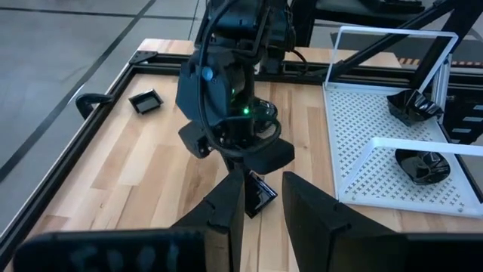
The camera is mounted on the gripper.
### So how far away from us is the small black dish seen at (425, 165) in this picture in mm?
421 mm

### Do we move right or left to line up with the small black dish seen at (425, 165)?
right

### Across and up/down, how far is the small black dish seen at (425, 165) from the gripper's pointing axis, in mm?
305 mm to the right and 133 mm down

